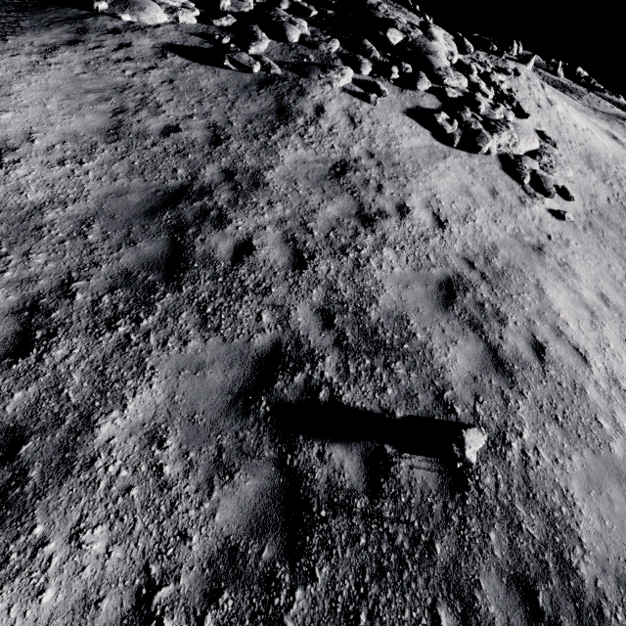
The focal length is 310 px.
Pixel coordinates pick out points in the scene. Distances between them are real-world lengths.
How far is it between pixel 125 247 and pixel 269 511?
464 cm

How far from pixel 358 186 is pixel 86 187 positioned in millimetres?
5788

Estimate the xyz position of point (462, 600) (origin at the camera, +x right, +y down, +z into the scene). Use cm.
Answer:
(160, 308, 335)

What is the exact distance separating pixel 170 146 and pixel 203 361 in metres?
5.50

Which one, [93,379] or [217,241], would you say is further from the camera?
[217,241]

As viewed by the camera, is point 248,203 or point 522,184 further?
point 522,184

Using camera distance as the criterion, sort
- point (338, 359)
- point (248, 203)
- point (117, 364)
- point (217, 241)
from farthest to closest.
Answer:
point (248, 203) > point (217, 241) > point (338, 359) > point (117, 364)

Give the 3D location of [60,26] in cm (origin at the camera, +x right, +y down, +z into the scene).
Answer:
(-706, -798, 873)

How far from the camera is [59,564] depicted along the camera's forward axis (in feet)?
9.23

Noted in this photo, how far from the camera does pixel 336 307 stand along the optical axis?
214 inches

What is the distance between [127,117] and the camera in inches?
288

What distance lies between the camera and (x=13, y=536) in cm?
285

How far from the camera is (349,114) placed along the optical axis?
9.46m

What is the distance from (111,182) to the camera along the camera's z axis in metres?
6.19

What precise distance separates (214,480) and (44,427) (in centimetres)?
197

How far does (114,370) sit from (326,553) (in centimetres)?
334

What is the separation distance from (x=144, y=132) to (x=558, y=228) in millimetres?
11967

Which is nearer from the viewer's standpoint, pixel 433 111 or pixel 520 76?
pixel 433 111

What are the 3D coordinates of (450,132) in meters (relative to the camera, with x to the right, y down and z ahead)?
(4.60, -6.04, 10.47)

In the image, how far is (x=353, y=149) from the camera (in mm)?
8711

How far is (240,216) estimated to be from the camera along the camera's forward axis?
6.21 meters

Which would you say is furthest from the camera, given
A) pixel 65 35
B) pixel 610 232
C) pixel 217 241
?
pixel 610 232

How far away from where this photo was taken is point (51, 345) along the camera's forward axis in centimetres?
405
